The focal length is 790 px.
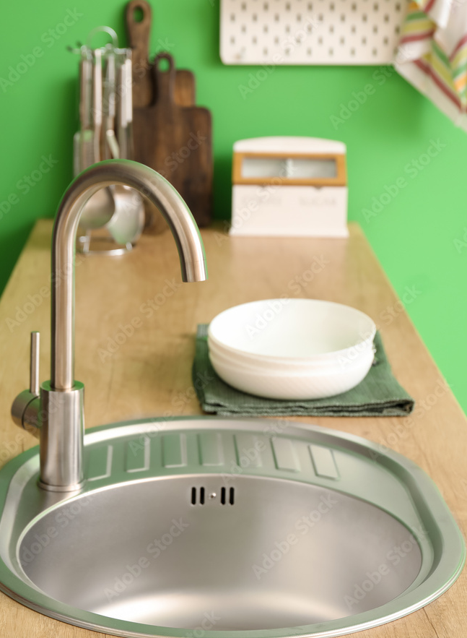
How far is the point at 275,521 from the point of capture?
98 centimetres

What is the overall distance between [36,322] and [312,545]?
2.24 feet

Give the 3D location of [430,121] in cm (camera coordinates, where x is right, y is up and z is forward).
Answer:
(51, 51, 204)

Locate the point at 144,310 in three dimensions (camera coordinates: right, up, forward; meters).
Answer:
(-0.16, 0.02, 1.47)

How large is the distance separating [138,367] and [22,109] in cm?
106

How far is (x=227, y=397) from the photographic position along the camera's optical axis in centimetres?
112

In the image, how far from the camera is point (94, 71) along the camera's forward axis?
182cm

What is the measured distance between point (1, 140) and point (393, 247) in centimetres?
106

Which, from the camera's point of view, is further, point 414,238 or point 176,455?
point 414,238

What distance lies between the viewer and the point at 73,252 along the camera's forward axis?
32.7 inches

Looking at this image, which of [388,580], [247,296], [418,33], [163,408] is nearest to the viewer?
[388,580]

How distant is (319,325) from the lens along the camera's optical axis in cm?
128

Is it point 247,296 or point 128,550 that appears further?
point 247,296

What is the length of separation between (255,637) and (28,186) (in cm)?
162

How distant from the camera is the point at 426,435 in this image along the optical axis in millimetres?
1042

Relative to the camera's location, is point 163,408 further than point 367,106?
No

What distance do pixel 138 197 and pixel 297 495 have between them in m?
1.03

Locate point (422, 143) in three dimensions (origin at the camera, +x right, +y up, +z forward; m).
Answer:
(0.49, 0.45, 2.06)

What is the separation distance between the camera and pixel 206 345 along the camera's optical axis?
1292 millimetres

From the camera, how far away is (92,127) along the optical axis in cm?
186

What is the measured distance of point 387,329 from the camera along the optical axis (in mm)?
1405

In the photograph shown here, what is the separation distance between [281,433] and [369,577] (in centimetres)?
23

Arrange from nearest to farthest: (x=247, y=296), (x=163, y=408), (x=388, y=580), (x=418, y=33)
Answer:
1. (x=388, y=580)
2. (x=163, y=408)
3. (x=247, y=296)
4. (x=418, y=33)
